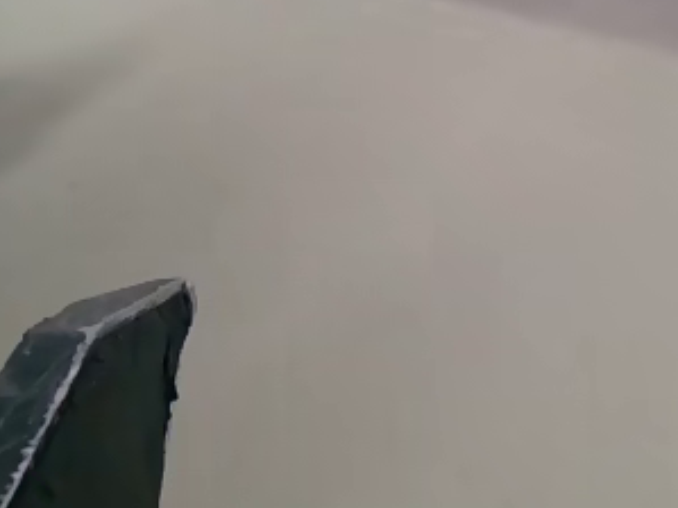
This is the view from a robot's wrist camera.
<question>Give the depth of pixel (69, 407) relative to the camera. Give it in mm. Just the number.</question>
<answer>72</answer>
<question>what depth is pixel (109, 391) at
Give it in mm. Just the number.</question>
<answer>80</answer>
<question>Pixel (146, 468) is how far from the camera? Give it in mm. Just the number.</question>
<answer>88</answer>
<question>Say how far pixel (69, 407) is from pixel (146, 468). Give it in mm. Just the number.</question>
<answer>18</answer>
<question>Camera-to-pixel (91, 436) range? Give it in mm. Just the number.</question>
<answer>75</answer>
